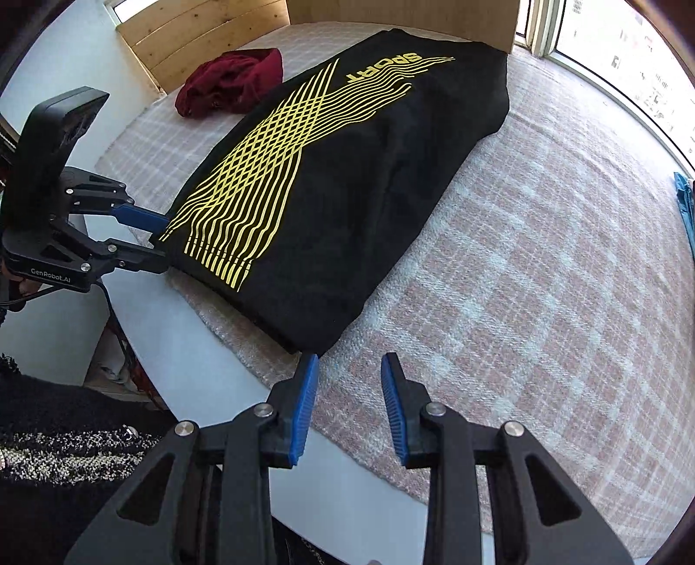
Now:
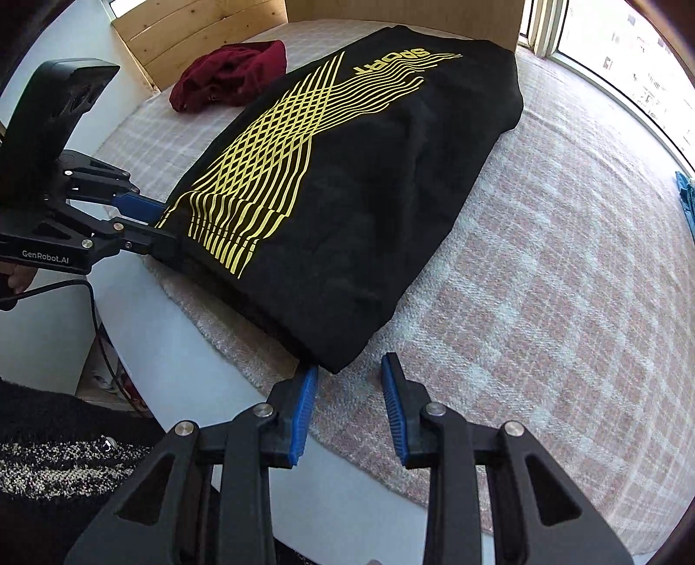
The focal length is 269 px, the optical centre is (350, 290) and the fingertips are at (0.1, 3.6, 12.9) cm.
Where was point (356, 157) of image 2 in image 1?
[339, 166]
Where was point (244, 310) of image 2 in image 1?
[238, 309]
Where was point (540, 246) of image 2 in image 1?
[511, 246]
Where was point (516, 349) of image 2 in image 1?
[479, 341]
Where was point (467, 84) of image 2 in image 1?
[454, 89]
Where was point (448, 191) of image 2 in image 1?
[418, 197]
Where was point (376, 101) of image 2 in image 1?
[364, 109]
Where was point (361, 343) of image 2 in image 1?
[337, 334]
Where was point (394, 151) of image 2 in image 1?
[375, 160]
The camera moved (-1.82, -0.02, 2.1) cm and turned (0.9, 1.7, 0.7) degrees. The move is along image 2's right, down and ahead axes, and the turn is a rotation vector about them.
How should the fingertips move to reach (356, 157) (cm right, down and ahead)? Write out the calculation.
Match in image 1: (339, 166)
Lens distortion: too large to triangulate
Depth ≈ 15.3 cm
Right of the camera ≈ 0.4 cm
Down from the camera ≈ -8.3 cm
From the fingertips = (right, down, depth) - fingertips = (0.4, -8.3, 15.3) - (0.1, 3.6, 12.9) = (0.3, -11.9, 2.4) cm
Between the fingers? no
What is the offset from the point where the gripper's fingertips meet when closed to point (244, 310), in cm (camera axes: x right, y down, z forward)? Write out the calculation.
Match in image 1: (238, 309)
Lens distortion: too large to triangulate
Depth ≈ 14.0 cm
Right of the camera ≈ -5.8 cm
Down from the camera ≈ 1.1 cm
From the fingertips = (right, down, depth) - fingertips = (-5.8, 1.1, 14.0) - (0.1, 3.6, 12.9) = (-5.9, -2.5, 1.1) cm
Between the fingers? no
